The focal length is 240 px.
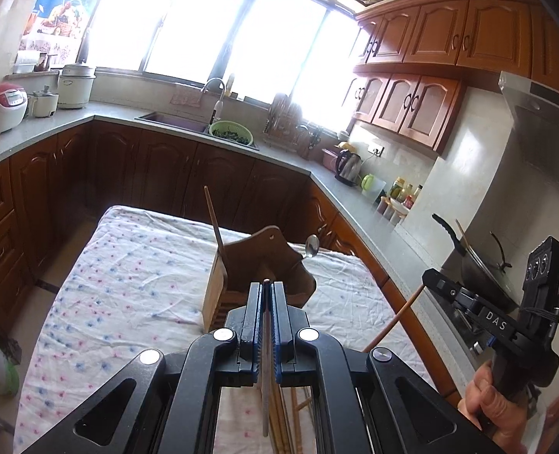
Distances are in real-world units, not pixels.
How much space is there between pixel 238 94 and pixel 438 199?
1.56 metres

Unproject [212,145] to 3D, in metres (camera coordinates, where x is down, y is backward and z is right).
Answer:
(-0.468, -1.265, -0.376)

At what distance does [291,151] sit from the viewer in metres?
1.77

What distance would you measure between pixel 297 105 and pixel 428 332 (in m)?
1.67

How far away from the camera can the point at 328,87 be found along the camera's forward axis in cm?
187.2

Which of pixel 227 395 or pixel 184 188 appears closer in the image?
pixel 227 395

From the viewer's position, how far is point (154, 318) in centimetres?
32.1

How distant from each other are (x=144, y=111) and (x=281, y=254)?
1688mm

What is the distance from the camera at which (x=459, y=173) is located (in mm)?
812

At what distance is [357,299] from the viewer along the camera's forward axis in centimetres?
59.0

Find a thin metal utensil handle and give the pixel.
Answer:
[266, 400]

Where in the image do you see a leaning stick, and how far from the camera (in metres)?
[214, 222], 0.297 metres

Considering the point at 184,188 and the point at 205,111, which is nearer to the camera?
the point at 184,188

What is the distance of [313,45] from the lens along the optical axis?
1628 mm

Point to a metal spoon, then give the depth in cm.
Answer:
(313, 245), 38.1 cm

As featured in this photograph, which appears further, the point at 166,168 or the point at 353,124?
the point at 353,124

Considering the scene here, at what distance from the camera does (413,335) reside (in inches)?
22.35

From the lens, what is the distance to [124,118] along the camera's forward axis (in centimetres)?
107.7

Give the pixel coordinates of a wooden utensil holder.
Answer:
(268,257)

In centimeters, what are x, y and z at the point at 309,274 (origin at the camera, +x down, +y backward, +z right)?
(7.4, -36.6, 4.8)

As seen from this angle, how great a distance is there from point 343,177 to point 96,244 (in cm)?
150.7
